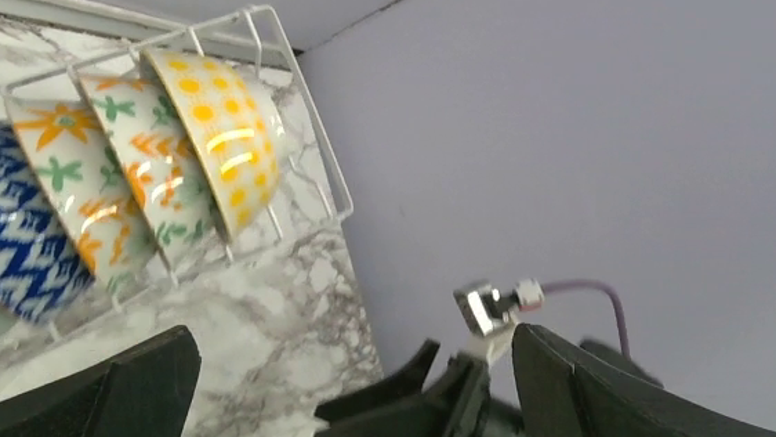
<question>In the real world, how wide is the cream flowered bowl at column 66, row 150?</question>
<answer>To grasp the cream flowered bowl at column 66, row 150, the gripper must open about 0.036 m.</answer>
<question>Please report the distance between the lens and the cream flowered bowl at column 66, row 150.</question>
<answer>The z-distance from the camera to the cream flowered bowl at column 66, row 150 is 0.257 m.</answer>
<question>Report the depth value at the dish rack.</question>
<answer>Seen from the camera, the dish rack lies at a depth of 0.655 m.</answer>
